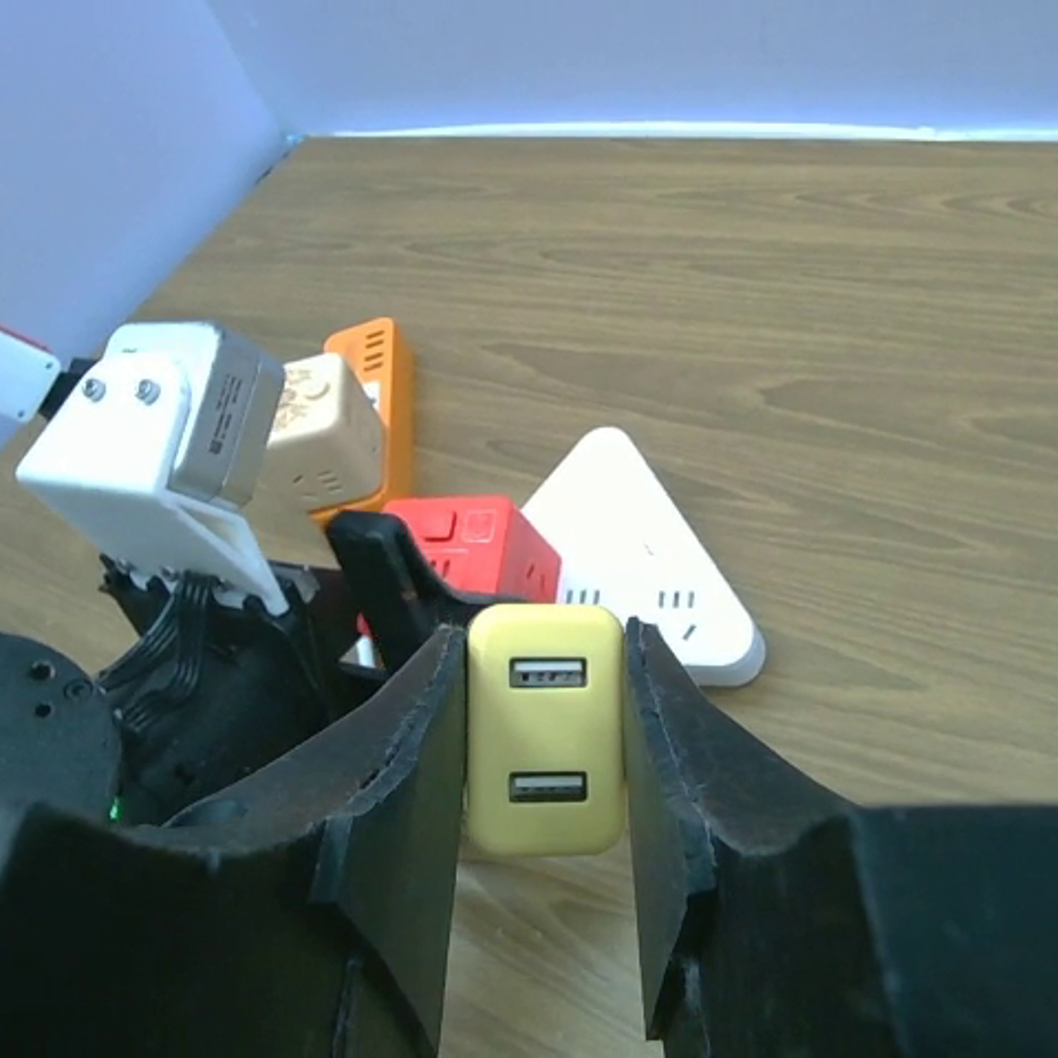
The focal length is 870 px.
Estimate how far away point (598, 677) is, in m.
0.140
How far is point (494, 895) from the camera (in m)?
0.350
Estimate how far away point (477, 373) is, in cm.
54.7
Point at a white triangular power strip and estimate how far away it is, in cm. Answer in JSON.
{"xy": [631, 552], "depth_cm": 38.0}
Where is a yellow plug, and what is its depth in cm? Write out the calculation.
Position in the image: (543, 662)
Edge pixels: (546, 605), (546, 854)
Size in the image = 854 - 605 = 249 px
Physical size ~ 3.9 cm
Distance from the camera = focal length * physical size / size in the image = 870 * 3.9 / 249 = 13.6 cm
